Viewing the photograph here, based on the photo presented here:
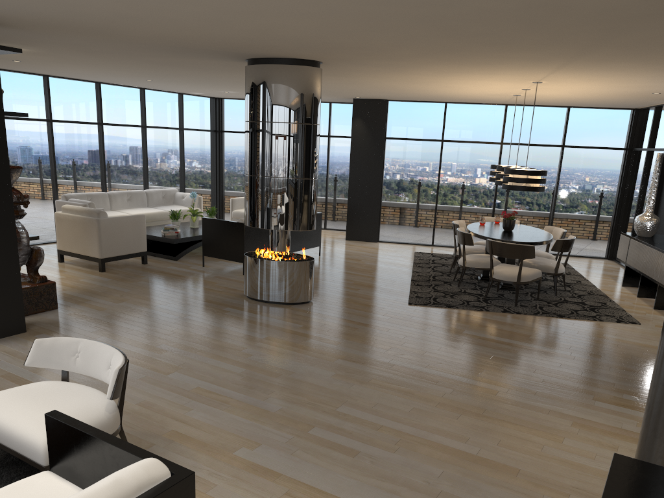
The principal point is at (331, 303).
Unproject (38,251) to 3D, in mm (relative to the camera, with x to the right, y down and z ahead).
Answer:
(-3085, -546, 6018)

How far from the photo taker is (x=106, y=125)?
1043 cm

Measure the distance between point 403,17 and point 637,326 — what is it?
467 cm

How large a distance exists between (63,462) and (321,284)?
5.72 metres

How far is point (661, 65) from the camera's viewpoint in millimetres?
5417

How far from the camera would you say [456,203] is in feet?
36.8

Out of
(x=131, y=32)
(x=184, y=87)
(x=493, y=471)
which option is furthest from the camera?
(x=184, y=87)

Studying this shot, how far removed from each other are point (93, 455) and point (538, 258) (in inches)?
282

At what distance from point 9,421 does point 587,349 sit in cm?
512

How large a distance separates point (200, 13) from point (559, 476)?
13.0ft

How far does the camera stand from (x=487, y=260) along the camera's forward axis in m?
7.90

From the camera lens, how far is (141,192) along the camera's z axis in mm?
10939

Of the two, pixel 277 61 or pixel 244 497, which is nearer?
pixel 244 497

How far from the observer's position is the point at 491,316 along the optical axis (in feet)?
22.3

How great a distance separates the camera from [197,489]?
3177 millimetres

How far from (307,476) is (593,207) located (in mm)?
9428

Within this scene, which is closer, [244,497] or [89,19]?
[244,497]

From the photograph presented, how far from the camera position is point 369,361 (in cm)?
518

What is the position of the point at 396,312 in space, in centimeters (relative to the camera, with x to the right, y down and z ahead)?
(76, 10, 677)

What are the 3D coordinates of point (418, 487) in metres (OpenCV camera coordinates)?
(0.50, 1.06, 3.29)

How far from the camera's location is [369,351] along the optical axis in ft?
17.8

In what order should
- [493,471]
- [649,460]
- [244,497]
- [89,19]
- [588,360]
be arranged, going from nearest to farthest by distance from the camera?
[649,460]
[244,497]
[493,471]
[89,19]
[588,360]

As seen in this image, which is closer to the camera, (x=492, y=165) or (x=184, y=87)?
(x=492, y=165)
